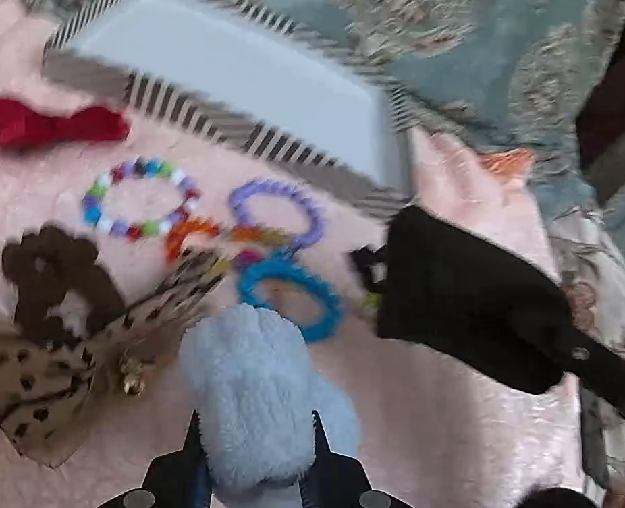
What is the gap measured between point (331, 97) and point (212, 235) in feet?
0.956

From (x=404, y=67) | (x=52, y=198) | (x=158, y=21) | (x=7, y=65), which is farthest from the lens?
(x=404, y=67)

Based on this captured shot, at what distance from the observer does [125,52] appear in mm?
354

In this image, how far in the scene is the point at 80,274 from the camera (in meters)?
0.187

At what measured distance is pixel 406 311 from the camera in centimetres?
15.7

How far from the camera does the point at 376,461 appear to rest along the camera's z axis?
0.749ft

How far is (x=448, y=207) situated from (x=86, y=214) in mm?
384

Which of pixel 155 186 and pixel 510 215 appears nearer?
pixel 155 186

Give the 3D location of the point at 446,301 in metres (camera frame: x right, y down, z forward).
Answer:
(0.053, 0.017, 0.157)

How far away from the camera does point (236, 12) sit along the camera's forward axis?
441mm

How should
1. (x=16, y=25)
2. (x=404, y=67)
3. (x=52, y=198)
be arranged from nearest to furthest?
1. (x=52, y=198)
2. (x=16, y=25)
3. (x=404, y=67)

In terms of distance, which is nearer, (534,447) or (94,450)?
(94,450)

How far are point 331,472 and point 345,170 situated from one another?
26.4 centimetres

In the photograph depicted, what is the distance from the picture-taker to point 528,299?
15.7 cm

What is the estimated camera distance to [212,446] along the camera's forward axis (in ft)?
0.299

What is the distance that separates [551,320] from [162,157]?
26.7 cm

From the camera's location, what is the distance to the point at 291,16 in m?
0.454

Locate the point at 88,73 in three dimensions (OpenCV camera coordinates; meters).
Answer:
(-0.163, -0.147, 0.265)

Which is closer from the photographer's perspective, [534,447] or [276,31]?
[534,447]

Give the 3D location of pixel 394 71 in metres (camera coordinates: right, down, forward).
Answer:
(0.116, -0.249, 0.522)

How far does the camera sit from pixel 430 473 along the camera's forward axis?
0.240 m

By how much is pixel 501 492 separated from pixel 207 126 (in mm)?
358

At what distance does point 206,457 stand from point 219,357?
3.3cm
